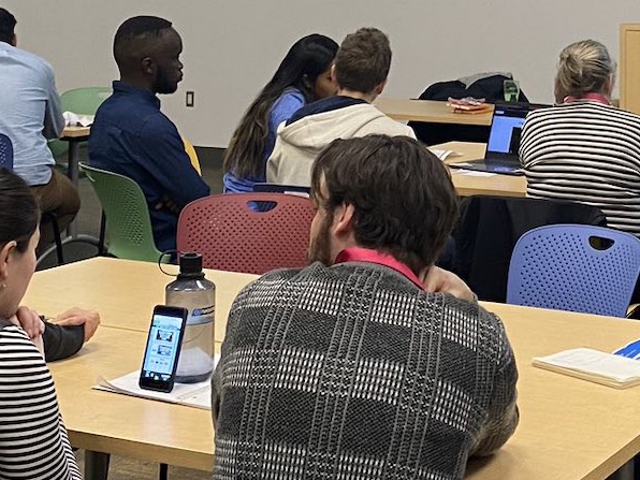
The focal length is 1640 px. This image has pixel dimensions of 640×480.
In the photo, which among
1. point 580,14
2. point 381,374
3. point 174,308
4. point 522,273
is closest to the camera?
point 381,374

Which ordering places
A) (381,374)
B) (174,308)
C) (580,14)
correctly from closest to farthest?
(381,374), (174,308), (580,14)

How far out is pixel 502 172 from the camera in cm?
524

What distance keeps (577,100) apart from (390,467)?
2.65m

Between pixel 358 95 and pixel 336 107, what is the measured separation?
10cm

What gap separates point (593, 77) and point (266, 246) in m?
1.10

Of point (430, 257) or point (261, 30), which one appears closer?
point (430, 257)

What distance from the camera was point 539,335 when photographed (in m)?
3.24

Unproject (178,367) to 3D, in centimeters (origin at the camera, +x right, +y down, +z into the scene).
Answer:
(-24, 22, 287)

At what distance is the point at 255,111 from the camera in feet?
17.3

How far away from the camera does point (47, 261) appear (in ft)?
23.3

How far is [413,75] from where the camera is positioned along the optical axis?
31.5ft

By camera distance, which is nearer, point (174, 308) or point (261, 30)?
point (174, 308)

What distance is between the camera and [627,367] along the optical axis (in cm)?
294

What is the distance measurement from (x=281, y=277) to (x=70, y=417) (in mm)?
585

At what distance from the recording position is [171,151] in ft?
17.2

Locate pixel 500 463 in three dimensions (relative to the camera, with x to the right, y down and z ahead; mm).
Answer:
(270, 332, 2447)

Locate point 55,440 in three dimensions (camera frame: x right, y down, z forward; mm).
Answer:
(-365, 278, 2355)

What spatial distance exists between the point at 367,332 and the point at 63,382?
92 centimetres

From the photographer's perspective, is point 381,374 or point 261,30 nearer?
point 381,374

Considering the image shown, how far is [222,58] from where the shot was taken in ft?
33.6

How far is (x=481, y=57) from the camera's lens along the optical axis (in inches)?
368

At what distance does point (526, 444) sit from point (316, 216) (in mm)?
506
